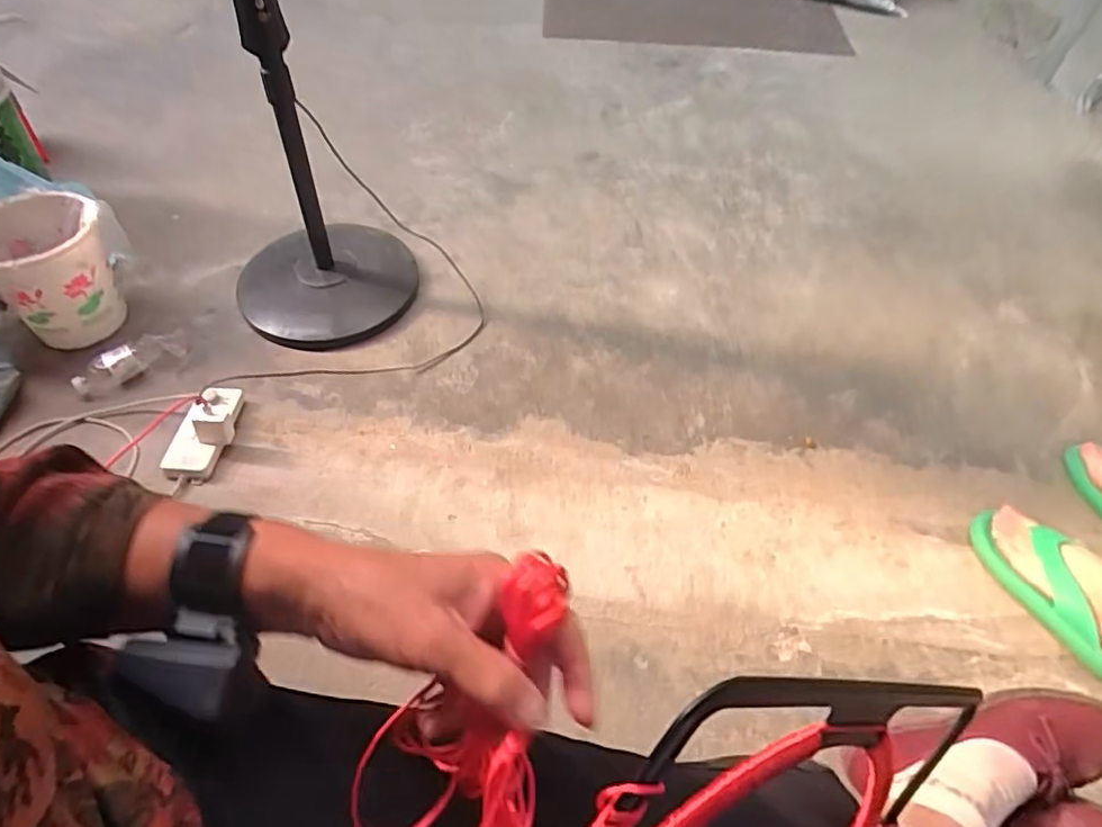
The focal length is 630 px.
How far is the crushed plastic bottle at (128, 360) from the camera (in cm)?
119.6
